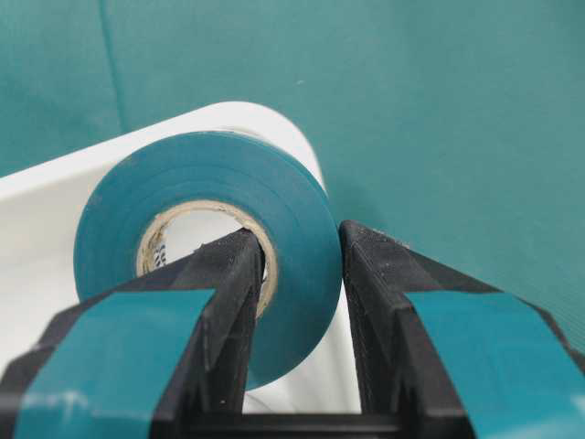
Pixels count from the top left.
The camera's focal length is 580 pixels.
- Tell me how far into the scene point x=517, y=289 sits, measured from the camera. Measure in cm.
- roughly 20.9 centimetres
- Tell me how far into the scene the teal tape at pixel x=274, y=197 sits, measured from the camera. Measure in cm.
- roughly 14.2 centimetres
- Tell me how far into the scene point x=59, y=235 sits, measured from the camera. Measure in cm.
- roughly 25.0 centimetres
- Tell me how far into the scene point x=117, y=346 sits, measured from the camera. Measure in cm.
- roughly 8.2 centimetres
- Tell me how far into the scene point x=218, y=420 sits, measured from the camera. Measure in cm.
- roughly 7.9 centimetres
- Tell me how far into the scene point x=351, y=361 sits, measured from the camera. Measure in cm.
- roughly 17.9 centimetres
